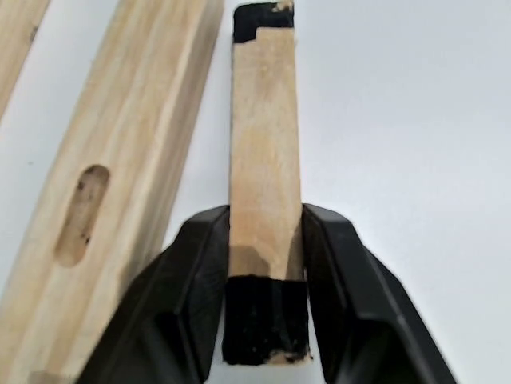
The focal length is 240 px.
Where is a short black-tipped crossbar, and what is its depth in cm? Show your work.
Pixel: (265, 151)
Endpoints: (229, 184), (300, 181)
Span in pixels = √((300 - 229)² + (184 - 181)²) = 71 px
Real span ≈ 2.7 cm
Depth = focal length · real span / span in pixels = 240 · 2.7 / 71 = 9.1 cm
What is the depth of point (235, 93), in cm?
10.4
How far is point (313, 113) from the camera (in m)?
0.105
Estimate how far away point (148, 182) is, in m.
0.079
